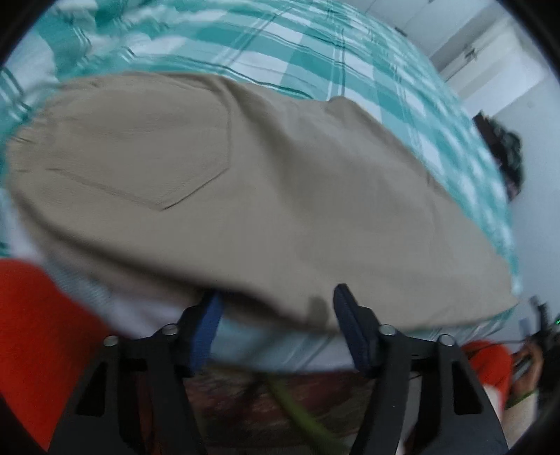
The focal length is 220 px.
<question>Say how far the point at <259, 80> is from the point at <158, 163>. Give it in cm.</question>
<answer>It comes to 18.3 cm.</answer>
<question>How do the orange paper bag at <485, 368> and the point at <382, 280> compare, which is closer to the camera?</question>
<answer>I don't see an orange paper bag.</answer>
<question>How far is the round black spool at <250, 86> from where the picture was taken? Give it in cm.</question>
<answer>This photo doesn't show any round black spool.</answer>
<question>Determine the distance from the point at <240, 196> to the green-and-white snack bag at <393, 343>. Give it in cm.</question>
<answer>I don't see any green-and-white snack bag in this image.</answer>
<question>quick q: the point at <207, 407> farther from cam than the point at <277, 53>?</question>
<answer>yes</answer>
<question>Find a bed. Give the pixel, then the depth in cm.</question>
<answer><280, 45>, 26.9 cm</answer>
